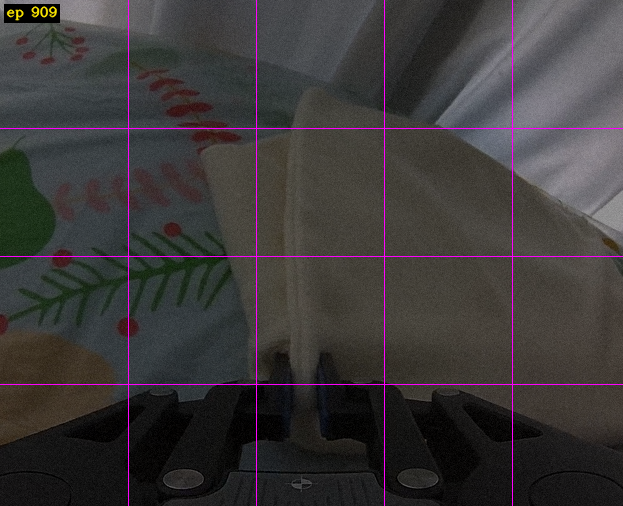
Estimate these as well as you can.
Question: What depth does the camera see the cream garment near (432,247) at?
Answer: 9 inches

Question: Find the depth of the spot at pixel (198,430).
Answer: 3 inches

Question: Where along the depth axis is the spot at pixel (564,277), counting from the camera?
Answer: 11 inches

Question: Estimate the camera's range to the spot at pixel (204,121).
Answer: 10 inches

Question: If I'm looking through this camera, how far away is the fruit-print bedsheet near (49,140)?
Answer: 8 inches

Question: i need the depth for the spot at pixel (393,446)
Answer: 3 inches

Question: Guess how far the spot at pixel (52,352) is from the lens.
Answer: 5 inches

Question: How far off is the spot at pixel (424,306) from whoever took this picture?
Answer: 8 inches

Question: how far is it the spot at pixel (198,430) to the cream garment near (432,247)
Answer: 7 inches

